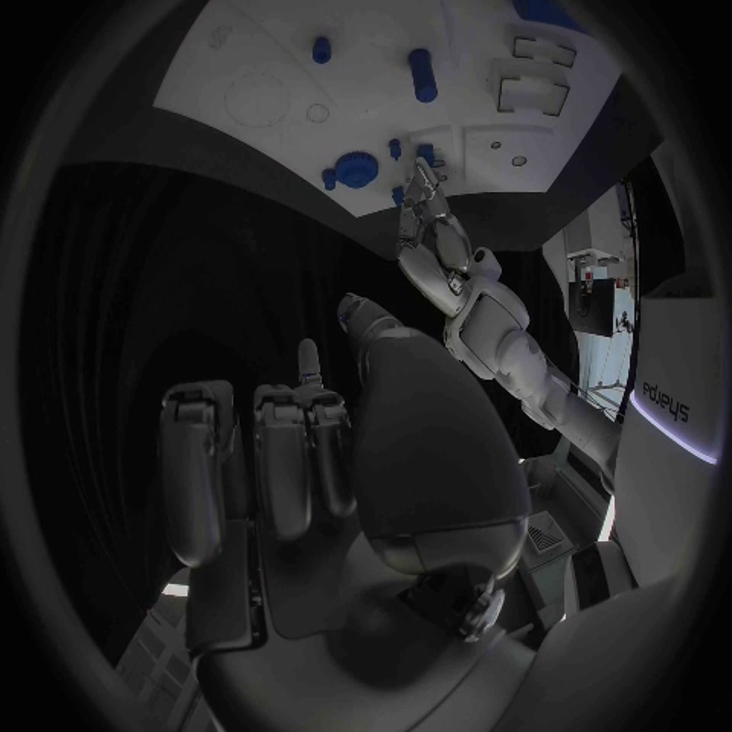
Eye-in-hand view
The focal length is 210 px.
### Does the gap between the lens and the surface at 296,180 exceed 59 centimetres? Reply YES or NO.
NO

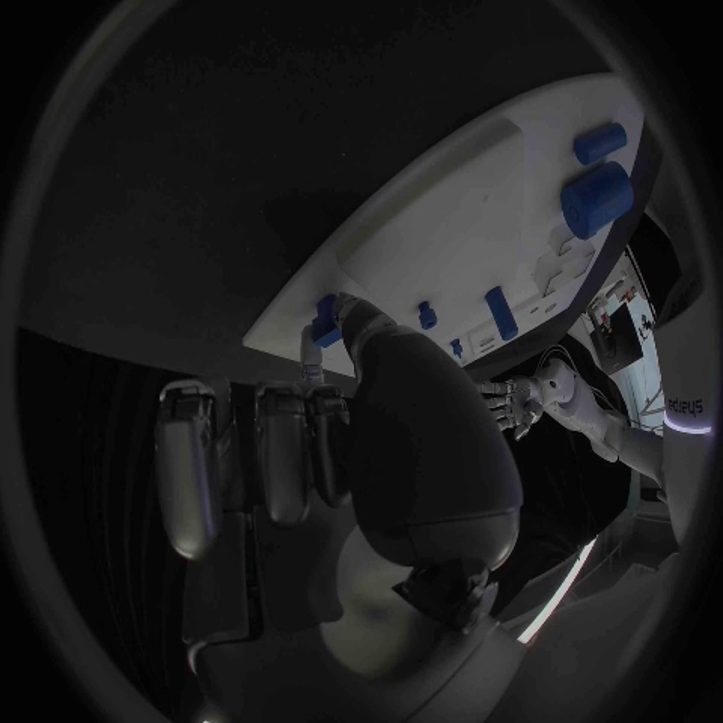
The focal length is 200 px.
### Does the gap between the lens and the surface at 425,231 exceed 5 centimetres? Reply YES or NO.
YES

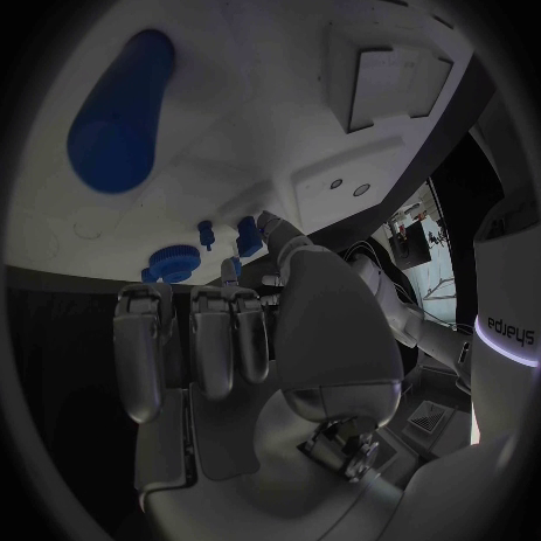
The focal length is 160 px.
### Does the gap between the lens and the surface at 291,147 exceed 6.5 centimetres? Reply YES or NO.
YES

